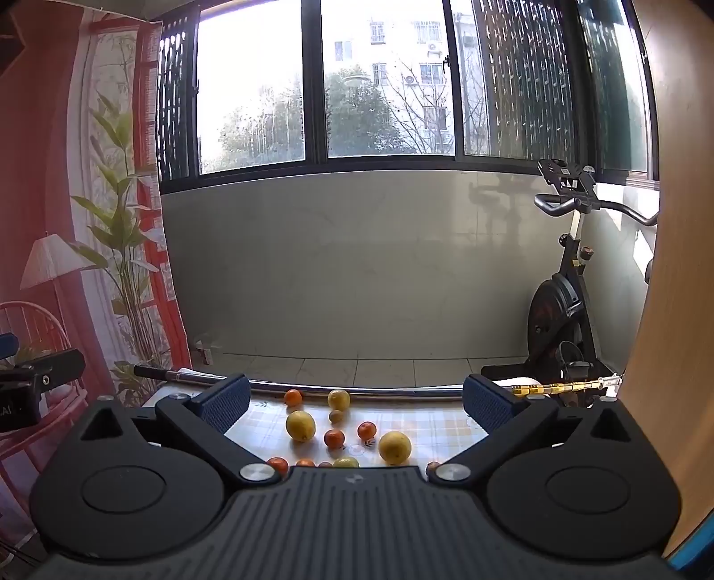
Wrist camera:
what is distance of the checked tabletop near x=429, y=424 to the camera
Approx. 23.5 inches

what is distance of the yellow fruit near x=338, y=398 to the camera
Approx. 25.4 inches

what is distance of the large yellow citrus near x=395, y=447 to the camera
Approx. 19.4 inches

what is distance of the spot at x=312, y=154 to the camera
Approx. 63.3 inches

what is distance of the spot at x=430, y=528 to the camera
Approx. 1.7 inches

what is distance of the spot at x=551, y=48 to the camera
Approx. 50.1 inches

